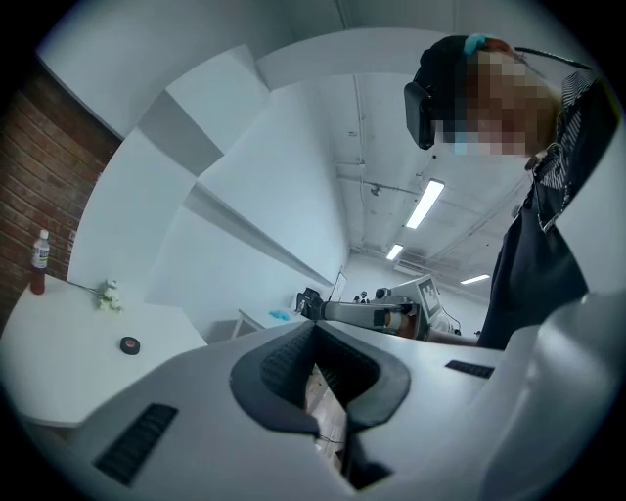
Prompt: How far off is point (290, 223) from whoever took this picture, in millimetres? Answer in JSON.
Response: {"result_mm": 1244}

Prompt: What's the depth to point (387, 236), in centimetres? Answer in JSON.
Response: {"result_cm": 272.9}

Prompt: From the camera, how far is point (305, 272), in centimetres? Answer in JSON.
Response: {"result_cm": 180.8}

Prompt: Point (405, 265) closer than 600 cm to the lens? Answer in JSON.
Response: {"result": true}

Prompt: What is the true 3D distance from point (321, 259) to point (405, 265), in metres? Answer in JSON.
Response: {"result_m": 2.549}

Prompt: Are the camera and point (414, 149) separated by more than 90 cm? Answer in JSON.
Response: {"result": true}

